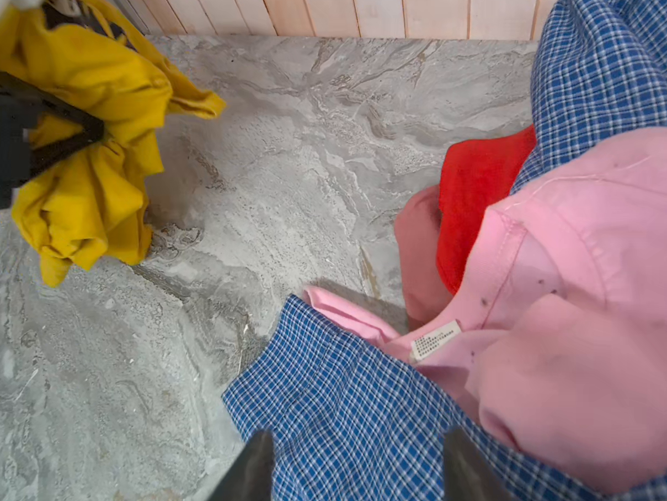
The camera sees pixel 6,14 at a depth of 227 millimetres.
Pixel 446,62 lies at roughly 385 millimetres from the camera.
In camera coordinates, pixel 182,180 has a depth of 432 millimetres.
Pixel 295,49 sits 478 millimetres from the camera.
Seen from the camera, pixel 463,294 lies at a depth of 212 millimetres.
